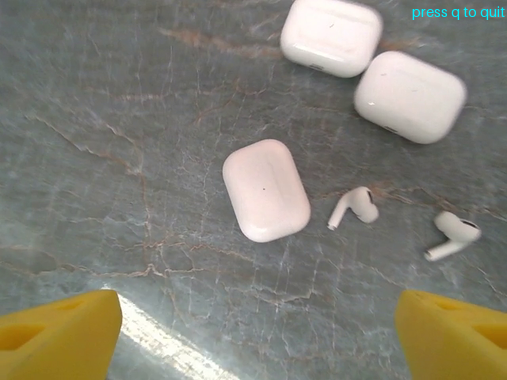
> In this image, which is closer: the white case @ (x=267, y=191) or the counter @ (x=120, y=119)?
the white case
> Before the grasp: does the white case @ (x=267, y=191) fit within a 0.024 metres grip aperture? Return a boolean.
false
